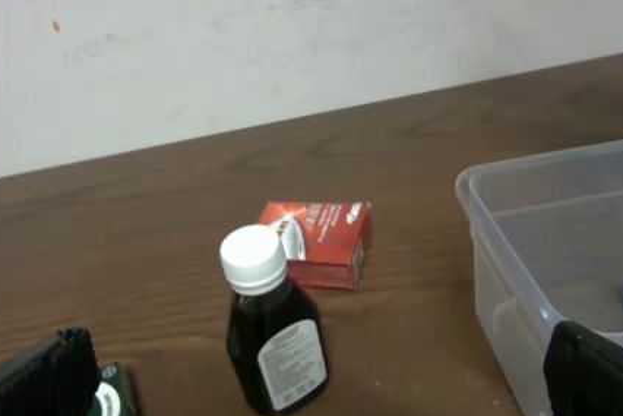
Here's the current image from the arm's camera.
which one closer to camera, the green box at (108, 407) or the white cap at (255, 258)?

The white cap.

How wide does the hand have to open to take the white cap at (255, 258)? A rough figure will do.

29 mm.

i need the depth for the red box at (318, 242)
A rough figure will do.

342 mm.

